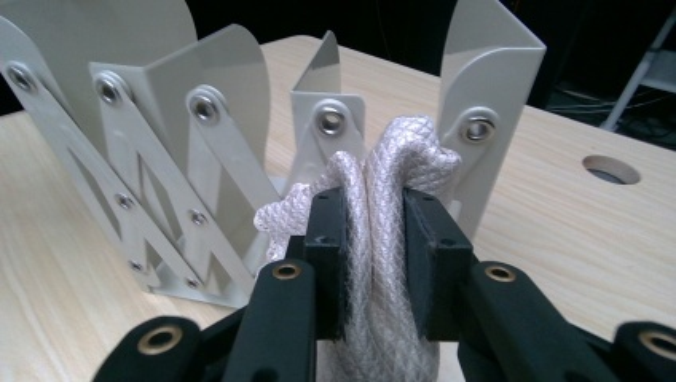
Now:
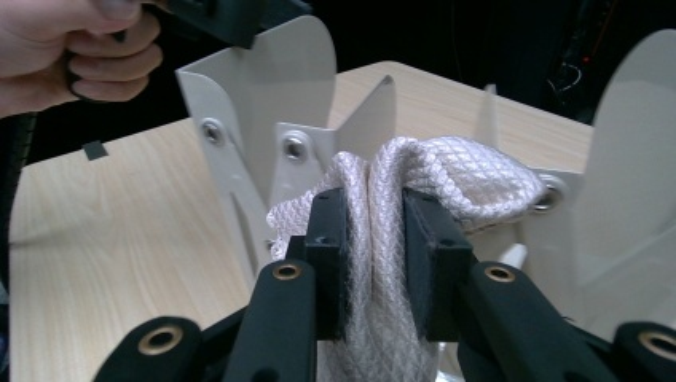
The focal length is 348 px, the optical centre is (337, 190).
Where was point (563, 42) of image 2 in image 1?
hidden
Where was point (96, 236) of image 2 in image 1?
out of view
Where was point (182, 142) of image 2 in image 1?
hidden
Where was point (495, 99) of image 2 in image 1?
[398, 68]
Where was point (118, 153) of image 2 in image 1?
out of view
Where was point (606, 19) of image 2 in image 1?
out of view
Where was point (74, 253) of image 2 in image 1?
out of view
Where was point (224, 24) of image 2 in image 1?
moved
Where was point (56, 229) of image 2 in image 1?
out of view
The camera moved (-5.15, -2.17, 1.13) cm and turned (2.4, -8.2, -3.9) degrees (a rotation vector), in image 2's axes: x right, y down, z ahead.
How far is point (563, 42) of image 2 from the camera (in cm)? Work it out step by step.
Match in image 1: hidden, so can't triangulate
Depth ≈ 151.2 cm
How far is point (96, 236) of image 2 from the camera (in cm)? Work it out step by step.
Match in image 1: out of view, so can't triangulate
Depth ≈ 30.4 cm
